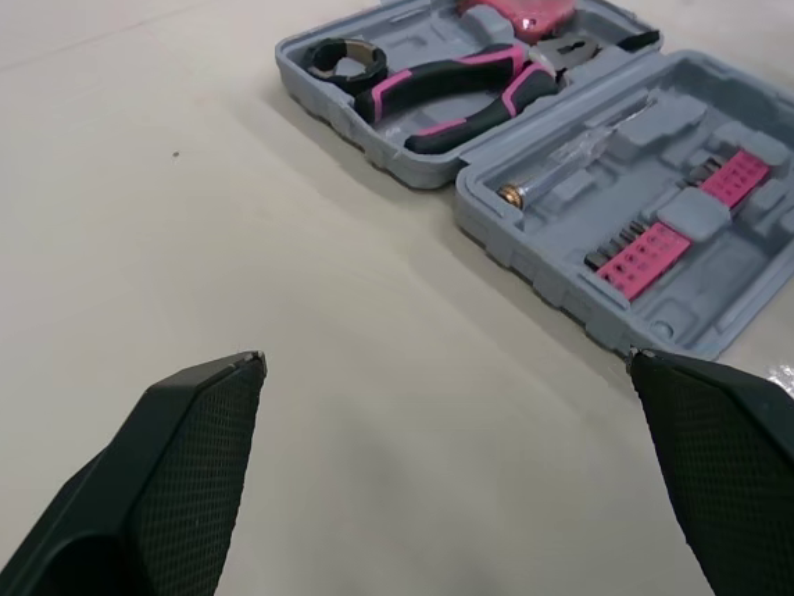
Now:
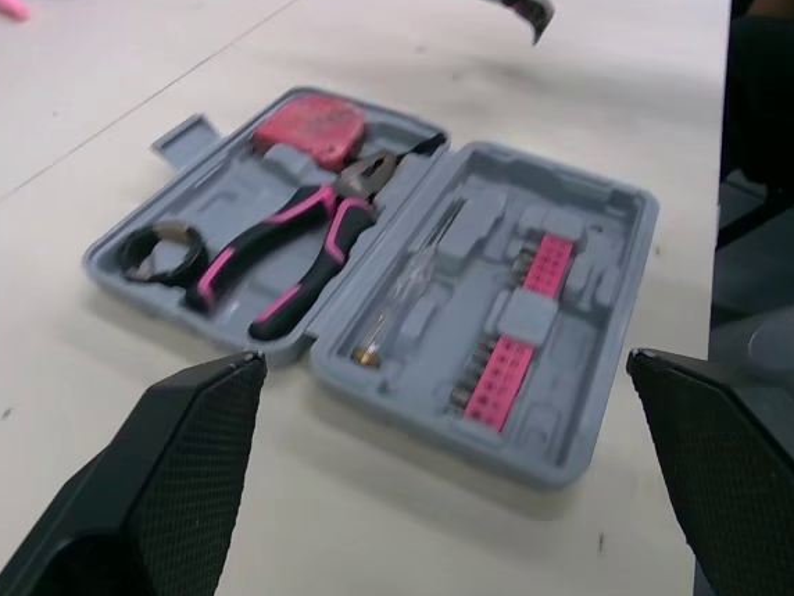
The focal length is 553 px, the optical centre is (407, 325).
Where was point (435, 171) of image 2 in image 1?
[635, 66]
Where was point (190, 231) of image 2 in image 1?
[377, 52]
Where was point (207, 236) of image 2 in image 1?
[390, 62]
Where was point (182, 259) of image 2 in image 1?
[362, 70]
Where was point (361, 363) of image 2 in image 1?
[505, 198]
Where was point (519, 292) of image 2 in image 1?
[693, 190]
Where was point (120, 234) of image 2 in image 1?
[313, 37]
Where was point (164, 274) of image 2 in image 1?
[343, 77]
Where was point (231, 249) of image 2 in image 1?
[409, 72]
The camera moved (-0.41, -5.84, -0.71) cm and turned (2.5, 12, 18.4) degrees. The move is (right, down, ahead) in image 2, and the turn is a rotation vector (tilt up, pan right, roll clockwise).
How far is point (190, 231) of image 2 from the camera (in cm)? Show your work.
Match in image 1: (377, 52)
Lens distortion: small
Corrected for the turn = (377, 52) rotated by (-2.5, -12, -18.4) degrees = (177, 111)
Parallax in y = 111 - 231 = -120 px
Pixels from centre = 111 - 325 = -214 px
Depth = (focal length × move down - pixels from centre × move ahead) / parallax = (553 × (-5.84) - (-214) × (-0.71)) / (-120) = (-3229.52 - 151.94) / (-120) = -3381.46 / (-120) = 28.2 cm
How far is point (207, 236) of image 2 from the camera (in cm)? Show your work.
Match in image 1: (390, 62)
Lens distortion: small
Corrected for the turn = (390, 62) rotated by (-2.5, -12, -18.4) degrees = (193, 118)
Parallax in y = 118 - 236 = -118 px
Pixels from centre = 118 - 325 = -207 px
Depth = (focal length × move down - pixels from centre × move ahead) / parallax = (553 × (-5.84) - (-207) × (-0.71)) / (-118) = (-3229.52 - 146.97) / (-118) = -3376.49 / (-118) = 28.6 cm
